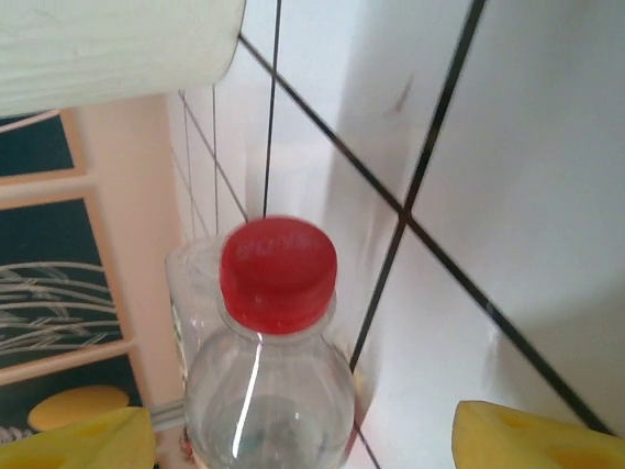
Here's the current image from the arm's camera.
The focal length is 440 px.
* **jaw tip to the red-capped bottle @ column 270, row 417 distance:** 1.8 inches
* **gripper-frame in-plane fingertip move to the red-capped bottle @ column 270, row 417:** 0.3 inches left / 1.2 inches down
